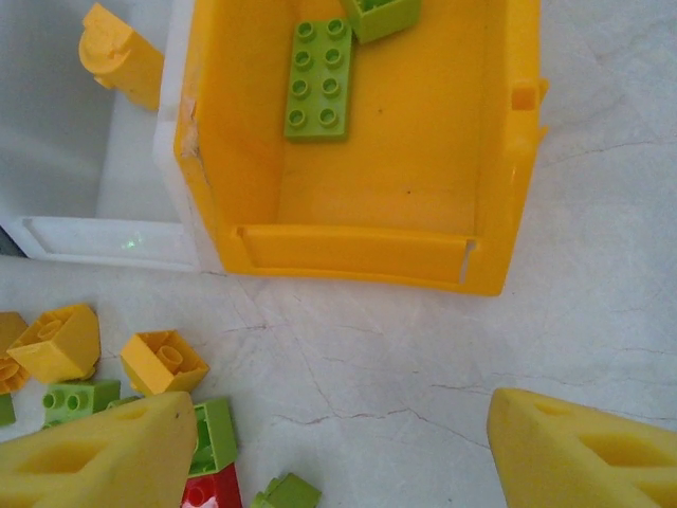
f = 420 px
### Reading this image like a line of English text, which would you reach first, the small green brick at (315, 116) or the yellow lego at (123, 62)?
the yellow lego

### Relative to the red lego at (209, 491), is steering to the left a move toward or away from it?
toward

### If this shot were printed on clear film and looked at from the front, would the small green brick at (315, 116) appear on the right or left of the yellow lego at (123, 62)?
right

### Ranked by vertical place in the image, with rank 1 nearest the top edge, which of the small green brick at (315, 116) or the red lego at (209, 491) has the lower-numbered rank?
the small green brick

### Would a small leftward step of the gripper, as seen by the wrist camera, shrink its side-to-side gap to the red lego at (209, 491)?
yes

